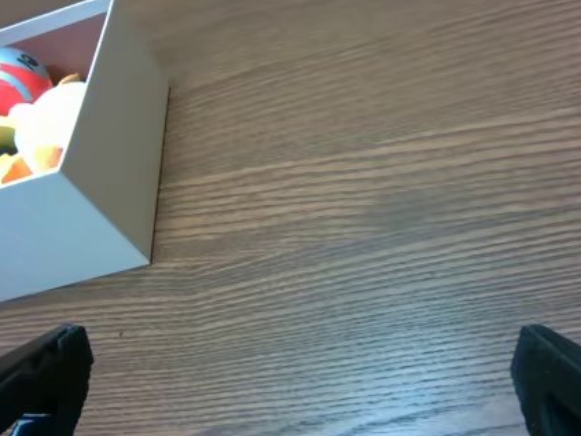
For a straight-on approach to the red ball at pixel [4, 80], shift the end effector 207mm to the left and 11mm up.
The approach-axis offset between the TCP and the red ball at pixel [4, 80] is 242mm.
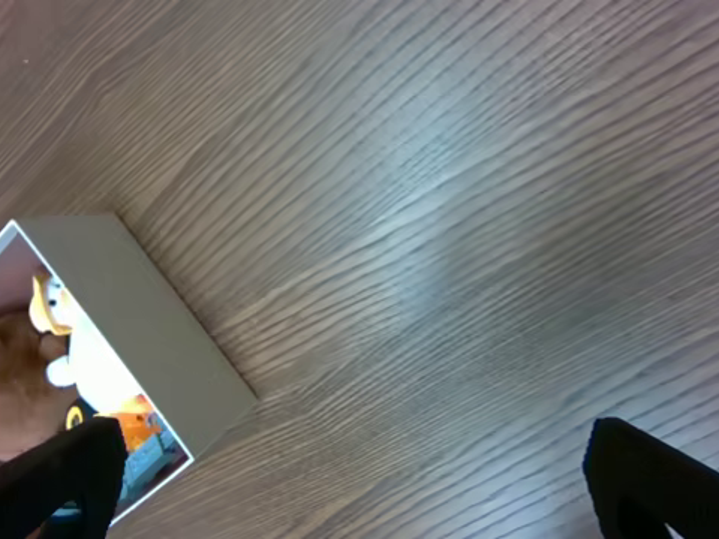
The approach-axis offset between the TCP and the brown plush at pixel [3, 406] is 207mm.
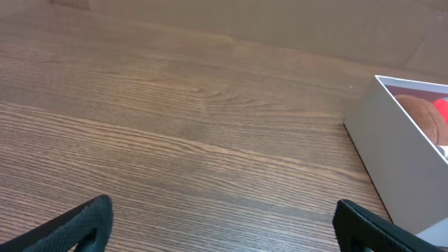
The approach-axis offset between the TCP and the brown plush at pixel [425, 115] is 188mm.
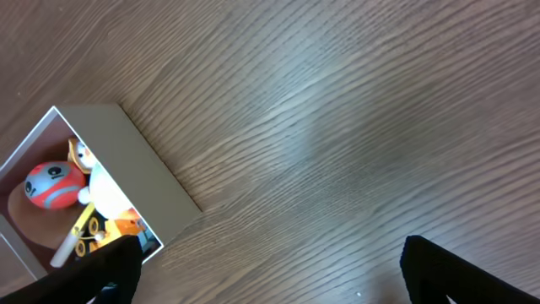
The approach-axis offset between the TCP and the red ball at pixel [55, 182] is 200mm.
